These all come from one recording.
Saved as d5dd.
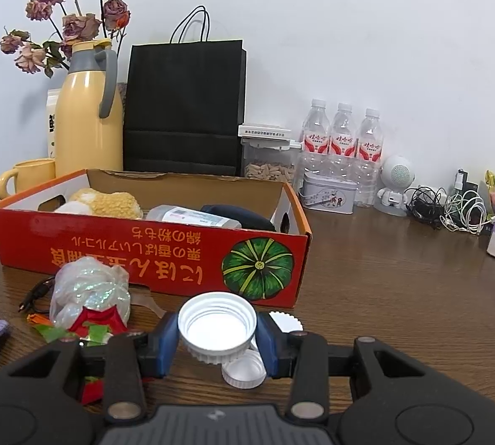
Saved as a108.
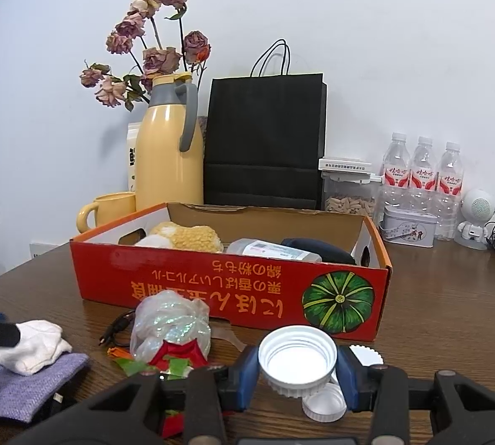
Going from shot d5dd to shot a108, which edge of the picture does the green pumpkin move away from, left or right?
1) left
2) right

1)

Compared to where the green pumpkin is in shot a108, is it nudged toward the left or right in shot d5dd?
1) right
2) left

2)

